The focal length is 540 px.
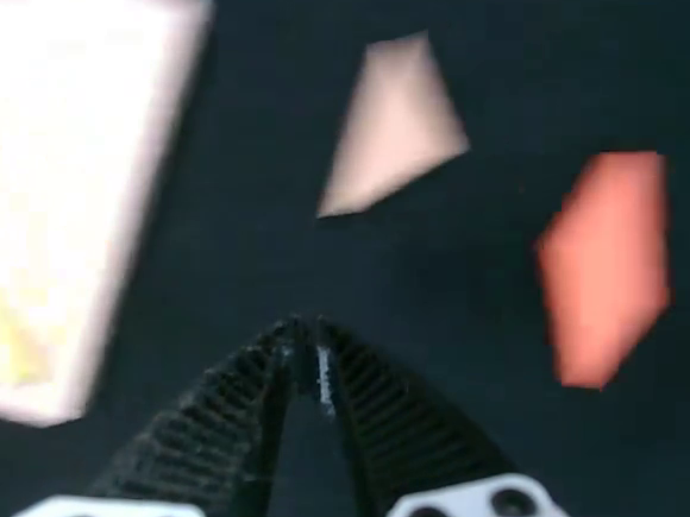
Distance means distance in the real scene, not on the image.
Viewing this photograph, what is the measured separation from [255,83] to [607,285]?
0.410 feet

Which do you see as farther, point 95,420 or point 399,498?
point 95,420

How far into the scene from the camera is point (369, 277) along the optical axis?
17.0cm

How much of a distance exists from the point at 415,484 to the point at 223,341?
0.10 meters

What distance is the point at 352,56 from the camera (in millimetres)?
152

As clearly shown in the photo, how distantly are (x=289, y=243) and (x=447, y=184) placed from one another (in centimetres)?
5.1

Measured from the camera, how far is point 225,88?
0.500 ft

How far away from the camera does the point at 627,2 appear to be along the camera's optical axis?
0.15 m

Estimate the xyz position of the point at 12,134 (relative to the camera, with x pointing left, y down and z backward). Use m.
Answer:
(0.092, -0.034, -0.151)

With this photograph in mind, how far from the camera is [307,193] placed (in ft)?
0.53

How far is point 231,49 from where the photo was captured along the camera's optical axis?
15.0 cm

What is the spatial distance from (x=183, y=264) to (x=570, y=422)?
0.14 m

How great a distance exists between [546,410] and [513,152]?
0.294 ft

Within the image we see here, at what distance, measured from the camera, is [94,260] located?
0.16 metres

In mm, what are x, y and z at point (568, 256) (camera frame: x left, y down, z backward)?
(-70, -1, -170)

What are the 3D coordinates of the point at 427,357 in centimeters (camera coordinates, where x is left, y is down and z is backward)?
(-2.7, 3.3, -17.8)

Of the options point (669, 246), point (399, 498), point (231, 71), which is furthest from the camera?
point (669, 246)

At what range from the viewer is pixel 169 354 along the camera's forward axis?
17.2 centimetres

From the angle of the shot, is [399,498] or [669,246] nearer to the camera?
[399,498]

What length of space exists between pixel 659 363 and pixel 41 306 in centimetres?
20.1

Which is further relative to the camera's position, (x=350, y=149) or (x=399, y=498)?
(x=350, y=149)

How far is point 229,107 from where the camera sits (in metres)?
0.15

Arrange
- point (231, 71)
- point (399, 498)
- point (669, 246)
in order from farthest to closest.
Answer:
point (669, 246), point (231, 71), point (399, 498)
